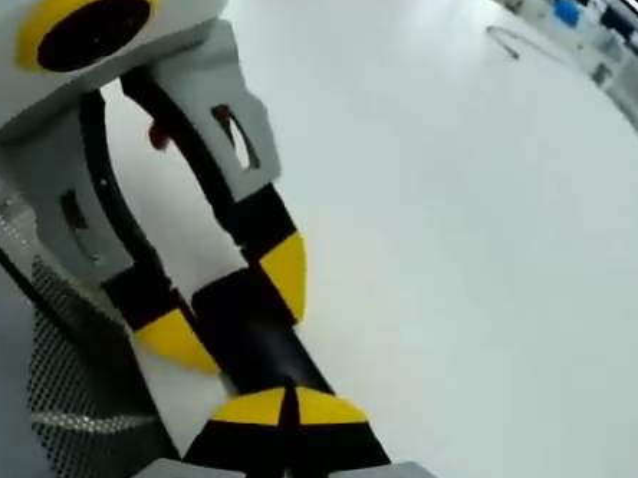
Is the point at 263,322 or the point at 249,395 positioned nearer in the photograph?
the point at 249,395

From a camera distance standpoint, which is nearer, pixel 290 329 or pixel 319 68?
pixel 290 329

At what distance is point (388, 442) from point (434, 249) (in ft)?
0.381

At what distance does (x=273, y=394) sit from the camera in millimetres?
99

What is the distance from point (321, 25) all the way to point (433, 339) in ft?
1.174

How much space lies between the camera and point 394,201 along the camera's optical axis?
0.193 m

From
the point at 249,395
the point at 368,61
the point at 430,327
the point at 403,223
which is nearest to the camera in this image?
the point at 249,395

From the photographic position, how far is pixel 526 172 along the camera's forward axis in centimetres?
23.4

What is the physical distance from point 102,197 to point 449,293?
179 millimetres

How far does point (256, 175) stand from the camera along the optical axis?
10.6 centimetres

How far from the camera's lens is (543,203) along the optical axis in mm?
221

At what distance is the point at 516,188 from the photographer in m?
0.221

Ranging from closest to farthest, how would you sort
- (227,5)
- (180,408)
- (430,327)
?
(180,408) < (430,327) < (227,5)

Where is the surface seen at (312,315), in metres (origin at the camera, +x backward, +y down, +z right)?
(-0.153, 0.039, -0.003)

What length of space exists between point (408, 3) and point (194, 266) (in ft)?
1.875

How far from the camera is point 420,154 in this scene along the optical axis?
21.7 cm

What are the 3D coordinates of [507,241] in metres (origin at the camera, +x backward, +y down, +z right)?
(-0.194, 0.002, 0.140)

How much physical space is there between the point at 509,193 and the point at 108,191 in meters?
0.267

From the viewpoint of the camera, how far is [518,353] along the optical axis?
0.514 feet

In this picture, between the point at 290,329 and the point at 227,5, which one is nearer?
the point at 290,329

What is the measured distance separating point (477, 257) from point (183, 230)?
7.34 inches

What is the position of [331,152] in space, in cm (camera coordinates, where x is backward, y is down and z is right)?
(-20.5, -5.9, 0.9)

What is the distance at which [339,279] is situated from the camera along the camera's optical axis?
0.538ft
